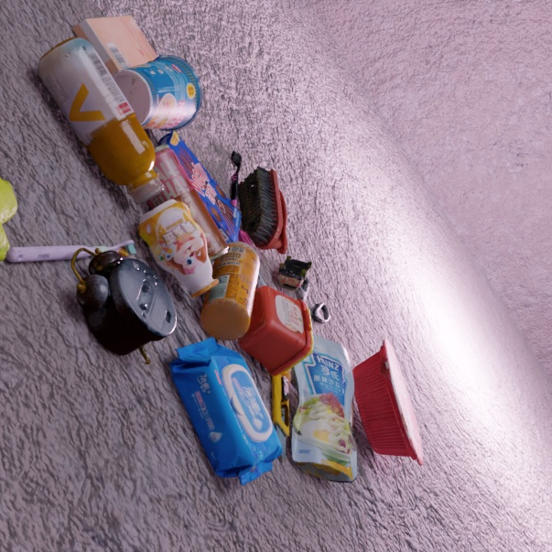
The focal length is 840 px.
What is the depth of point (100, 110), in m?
0.89
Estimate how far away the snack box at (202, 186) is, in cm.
111.7
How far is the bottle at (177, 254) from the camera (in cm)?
94.0
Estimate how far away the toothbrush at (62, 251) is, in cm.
79.5
